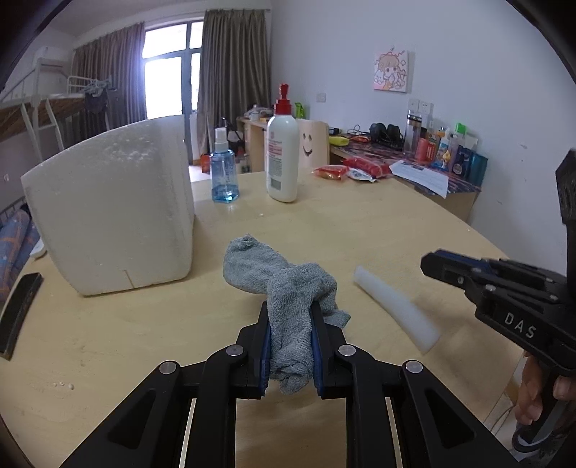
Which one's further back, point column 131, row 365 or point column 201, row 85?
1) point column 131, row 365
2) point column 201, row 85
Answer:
2
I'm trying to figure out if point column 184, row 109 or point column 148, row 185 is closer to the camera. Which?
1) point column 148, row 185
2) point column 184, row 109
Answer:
1
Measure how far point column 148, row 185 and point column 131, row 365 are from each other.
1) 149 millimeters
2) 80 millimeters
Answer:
1
